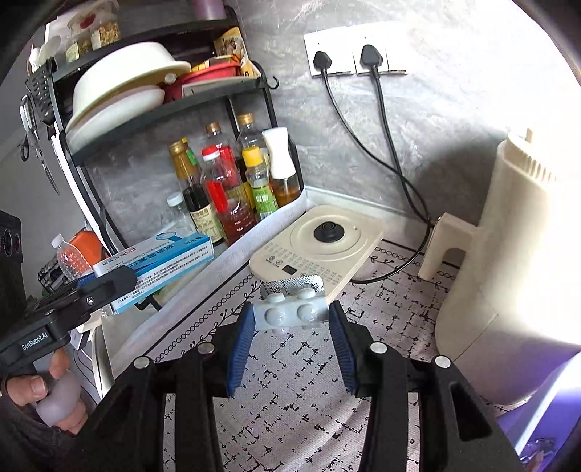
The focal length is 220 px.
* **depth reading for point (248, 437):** 0.193 metres
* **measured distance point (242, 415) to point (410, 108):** 0.485 metres
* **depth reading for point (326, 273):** 0.336 metres
